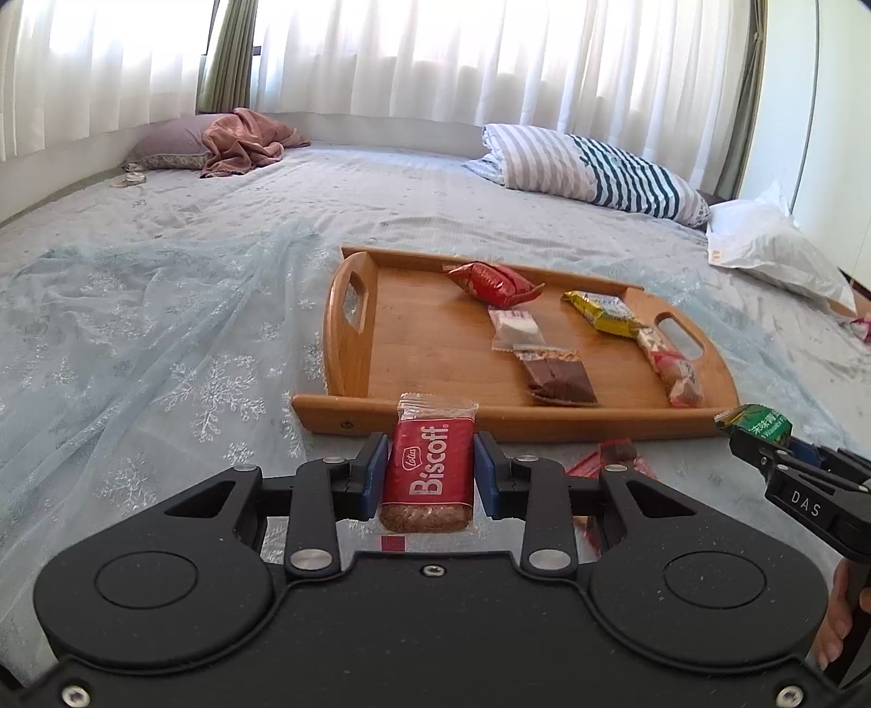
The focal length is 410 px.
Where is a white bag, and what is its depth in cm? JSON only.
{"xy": [754, 237], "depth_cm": 82.5}
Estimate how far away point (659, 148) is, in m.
1.500
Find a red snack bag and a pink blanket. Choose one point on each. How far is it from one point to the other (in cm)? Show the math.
Red snack bag: at (503, 288), depth: about 36.5 cm
Pink blanket: at (243, 141), depth: about 93.5 cm
Gap across the image: about 77.7 cm
Depth gap = 93.5 - 36.5 = 57.0 cm
Distance = sqrt(gap across the image^2 + depth gap^2) = sqrt(77.7^2 + 57.0^2) = 96.4 cm
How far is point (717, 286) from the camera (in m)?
0.696
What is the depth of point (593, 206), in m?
1.176
